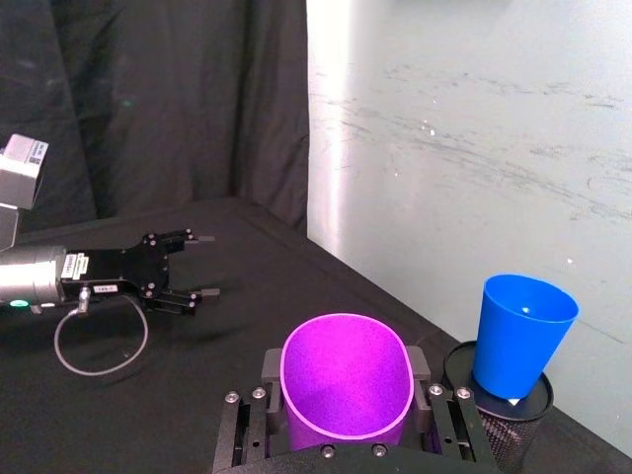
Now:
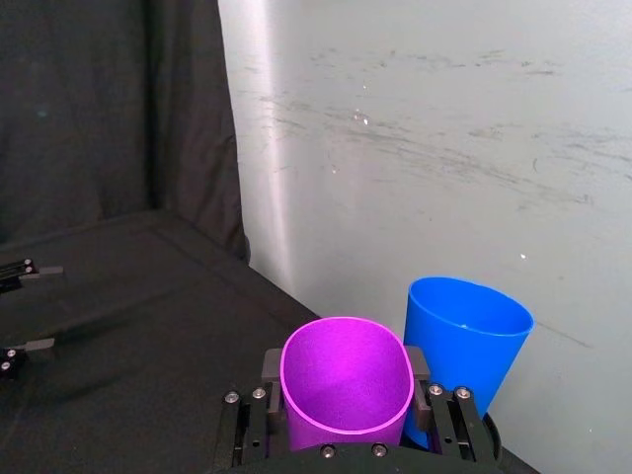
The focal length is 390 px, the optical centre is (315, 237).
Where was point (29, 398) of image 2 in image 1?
[177, 337]
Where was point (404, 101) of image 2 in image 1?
[471, 117]
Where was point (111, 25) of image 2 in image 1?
[218, 36]
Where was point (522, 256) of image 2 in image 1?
[569, 260]
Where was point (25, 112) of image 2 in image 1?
[144, 107]
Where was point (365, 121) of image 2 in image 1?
[432, 132]
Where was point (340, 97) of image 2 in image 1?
[409, 108]
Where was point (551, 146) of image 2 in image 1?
[605, 168]
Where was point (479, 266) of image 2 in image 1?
[527, 267]
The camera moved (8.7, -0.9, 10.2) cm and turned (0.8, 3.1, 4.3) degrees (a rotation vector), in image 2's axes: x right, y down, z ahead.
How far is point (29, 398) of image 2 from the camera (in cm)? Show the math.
Same point in image 1: (177, 337)
Lens distortion: small
With the camera's turn undone = (177, 337) rotated by (-0.8, -3.1, -4.3) degrees = (161, 356)
Disparity in x = 161 - 29 = 132 px
Pixels from centre = 161 - 315 = -154 px
Depth = (focal length × move right - pixels from centre × move ahead) / disparity = (390 × 8.7 - (-154) × 10.2) / 132 = (3393 - (-1570.8)) / 132 = 4963.8 / 132 = 37.6 cm
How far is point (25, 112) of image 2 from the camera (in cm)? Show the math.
Same point in image 1: (144, 107)
Lens distortion: small
With the camera's turn undone = (144, 107) rotated by (-0.8, -3.1, -4.3) degrees = (110, 124)
Disparity in x = 110 - 25 = 85 px
Pixels from centre = 110 - 315 = -205 px
Depth = (focal length × move right - pixels from centre × move ahead) / disparity = (390 × 8.7 - (-205) × 10.2) / 85 = (3393 - (-2091)) / 85 = 5484 / 85 = 64.5 cm
